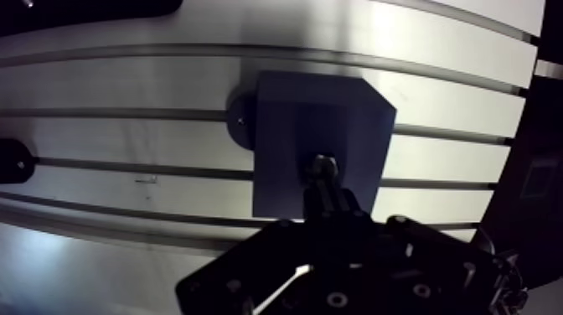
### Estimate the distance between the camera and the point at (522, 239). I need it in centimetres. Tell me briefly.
Around 161 centimetres.

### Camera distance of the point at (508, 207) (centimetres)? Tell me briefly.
150 centimetres from the camera.

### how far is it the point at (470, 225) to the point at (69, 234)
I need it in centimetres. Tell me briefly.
Roughly 43 centimetres.

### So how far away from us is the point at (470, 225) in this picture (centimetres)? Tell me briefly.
The depth is 29 centimetres.

